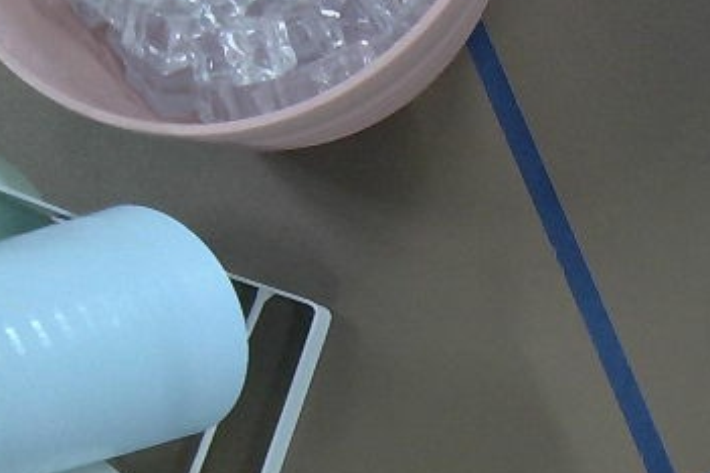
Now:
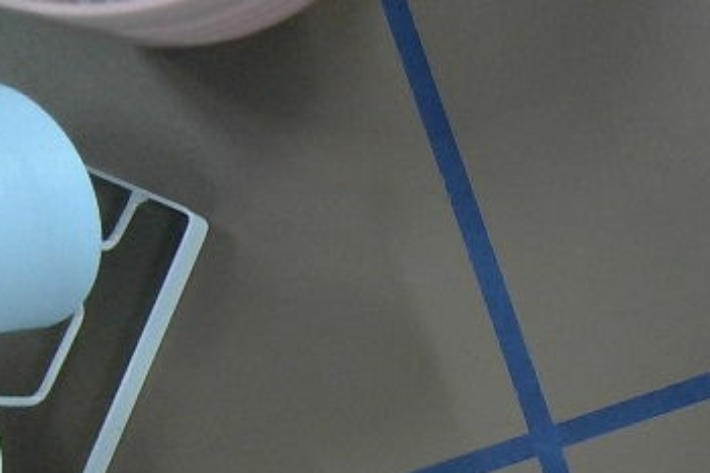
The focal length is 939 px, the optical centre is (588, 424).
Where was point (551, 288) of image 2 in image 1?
[668, 349]
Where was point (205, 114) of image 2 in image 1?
[321, 208]
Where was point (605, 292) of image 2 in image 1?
out of view
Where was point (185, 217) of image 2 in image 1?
[310, 309]
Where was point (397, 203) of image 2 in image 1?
[511, 278]
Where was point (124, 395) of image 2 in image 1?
out of view
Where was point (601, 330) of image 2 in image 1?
out of view
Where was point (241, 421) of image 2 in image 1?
out of view
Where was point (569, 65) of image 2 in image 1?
[670, 128]
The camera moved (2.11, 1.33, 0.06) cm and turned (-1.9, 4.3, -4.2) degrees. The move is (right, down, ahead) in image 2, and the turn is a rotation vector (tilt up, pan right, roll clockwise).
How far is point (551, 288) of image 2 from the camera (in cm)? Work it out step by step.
In image 1: (668, 349)
Lens distortion: small
Without the rotation = (668, 349) rotated by (1.9, -4.3, 4.2) degrees = (604, 321)
Shift in x = 604 - 551 = 53 px
Pixels from centre = 604 - 588 = 16 px
Depth = (focal length * move right - pixels from centre * move ahead) / shift = (939 * 2.11 - 16 * 0.06) / 53 = (1981.29 - 0.96) / 53 = 1980.33 / 53 = 37.4 cm
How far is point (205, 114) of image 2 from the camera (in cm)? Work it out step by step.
In image 1: (321, 208)
Lens distortion: small
Without the rotation = (321, 208) rotated by (1.9, -4.3, 4.2) degrees = (259, 147)
Shift in x = 259 - 205 = 54 px
Pixels from centre = 259 - 588 = -329 px
Depth = (focal length * move right - pixels from centre * move ahead) / shift = (939 * 2.11 - (-329) * 0.06) / 54 = (1981.29 - (-19.74)) / 54 = 2001.03 / 54 = 37.1 cm
